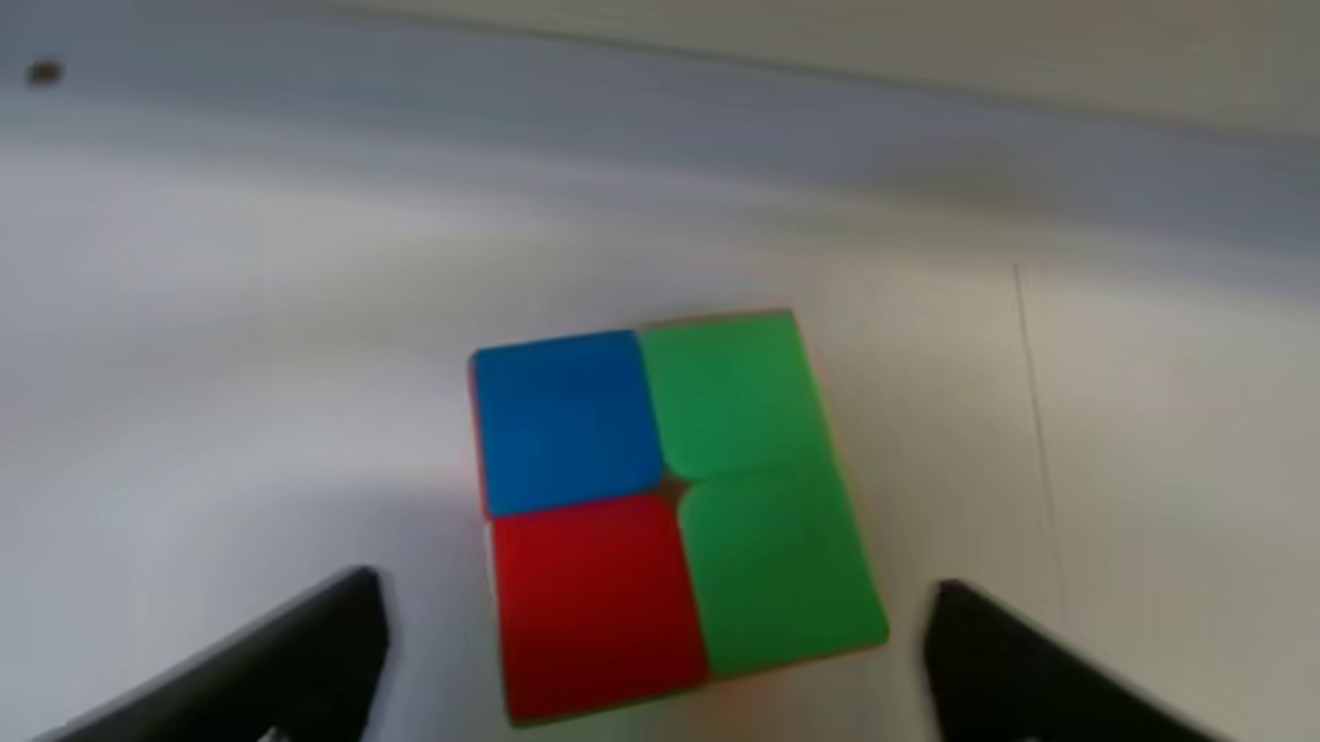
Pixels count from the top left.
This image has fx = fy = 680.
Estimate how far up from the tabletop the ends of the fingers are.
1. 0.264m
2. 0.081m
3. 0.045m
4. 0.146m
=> 3. 0.045m
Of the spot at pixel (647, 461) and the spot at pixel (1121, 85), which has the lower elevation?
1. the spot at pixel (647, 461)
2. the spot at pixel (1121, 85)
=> 2. the spot at pixel (1121, 85)
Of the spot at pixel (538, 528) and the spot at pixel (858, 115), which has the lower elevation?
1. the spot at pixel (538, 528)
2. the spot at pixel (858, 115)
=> 2. the spot at pixel (858, 115)
